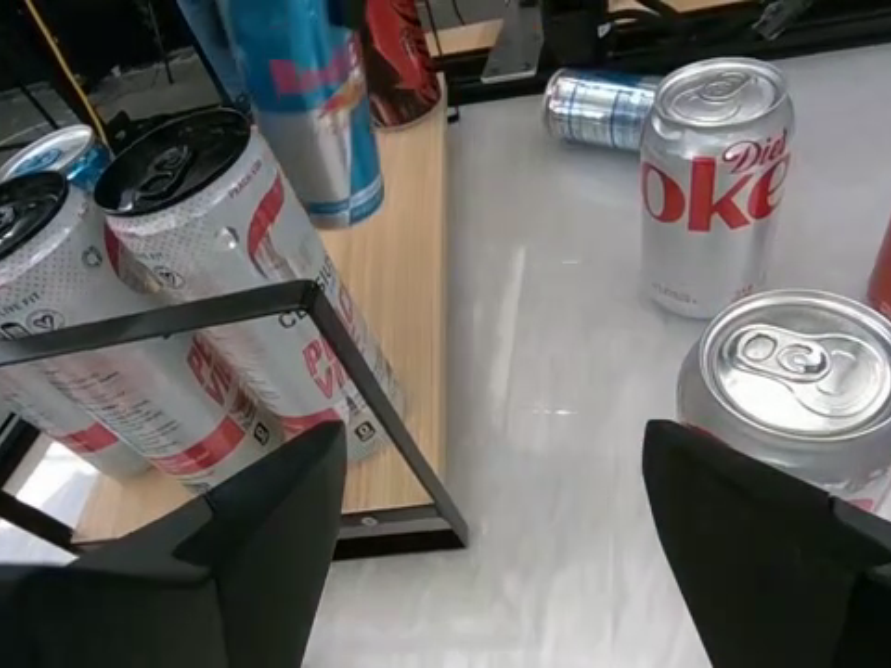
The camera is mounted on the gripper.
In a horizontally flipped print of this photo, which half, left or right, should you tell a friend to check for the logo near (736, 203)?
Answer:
left
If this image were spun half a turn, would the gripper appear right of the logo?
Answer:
yes
